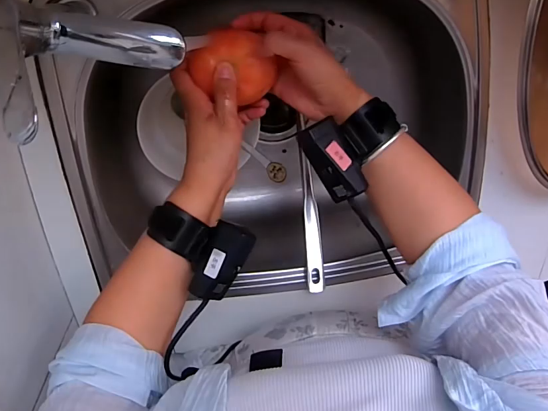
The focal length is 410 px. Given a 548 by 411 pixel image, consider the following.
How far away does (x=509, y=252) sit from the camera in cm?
29.4

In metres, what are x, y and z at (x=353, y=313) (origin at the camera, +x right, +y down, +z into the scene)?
(0.095, 0.124, 0.454)

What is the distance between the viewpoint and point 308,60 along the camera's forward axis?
328mm

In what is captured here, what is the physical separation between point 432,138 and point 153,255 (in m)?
0.412

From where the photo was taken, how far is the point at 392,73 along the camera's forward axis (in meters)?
0.517

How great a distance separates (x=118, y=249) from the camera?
44.7cm

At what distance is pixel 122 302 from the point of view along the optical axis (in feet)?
1.088

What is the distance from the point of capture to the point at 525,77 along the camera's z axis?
0.339 meters

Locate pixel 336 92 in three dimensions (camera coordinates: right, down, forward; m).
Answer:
(0.056, -0.095, 0.339)

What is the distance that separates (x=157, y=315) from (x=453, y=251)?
0.834 ft

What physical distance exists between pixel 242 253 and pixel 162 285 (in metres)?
0.075

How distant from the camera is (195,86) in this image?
36.3 centimetres

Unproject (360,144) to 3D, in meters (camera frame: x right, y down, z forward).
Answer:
(0.076, -0.051, 0.345)

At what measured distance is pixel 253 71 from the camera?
0.359m

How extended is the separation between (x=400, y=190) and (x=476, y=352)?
148 millimetres

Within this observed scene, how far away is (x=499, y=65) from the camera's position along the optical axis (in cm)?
40.5

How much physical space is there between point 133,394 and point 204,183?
18.9 cm
